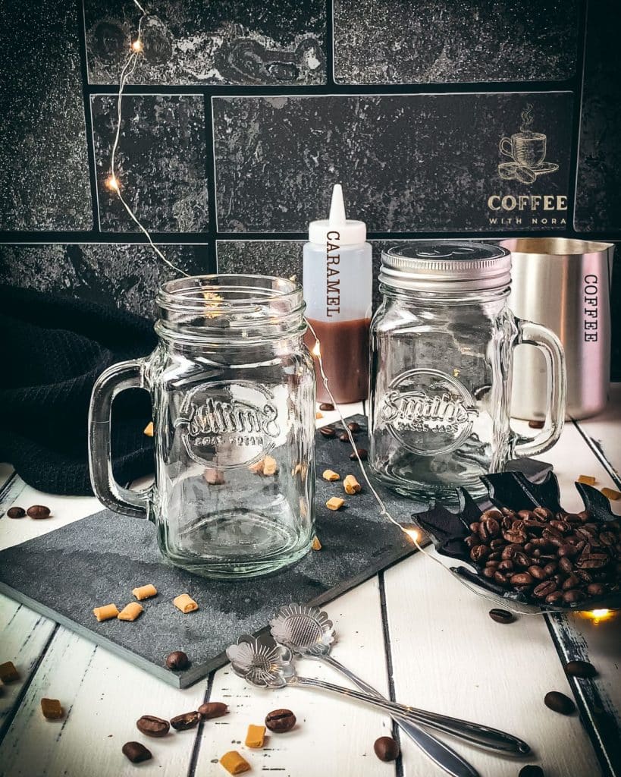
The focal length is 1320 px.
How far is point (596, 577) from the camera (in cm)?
61.4
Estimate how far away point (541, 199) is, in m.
0.925
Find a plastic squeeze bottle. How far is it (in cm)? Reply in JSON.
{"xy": [338, 301], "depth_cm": 87.6}
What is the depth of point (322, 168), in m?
0.933
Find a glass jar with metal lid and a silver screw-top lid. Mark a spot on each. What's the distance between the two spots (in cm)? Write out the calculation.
Glass jar with metal lid: pixel (451, 369), depth ≈ 72.2 cm
Silver screw-top lid: pixel (446, 266), depth ≈ 69.5 cm
Difference in the image plane ≈ 5.4 cm
Depth difference = 72.2 - 69.5 = 2.7 cm
Distance = √(difference in the image plane² + depth difference²) = √(5.4² + 2.7²) = 6.0 cm
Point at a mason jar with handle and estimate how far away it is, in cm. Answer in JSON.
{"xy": [221, 426], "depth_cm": 64.6}
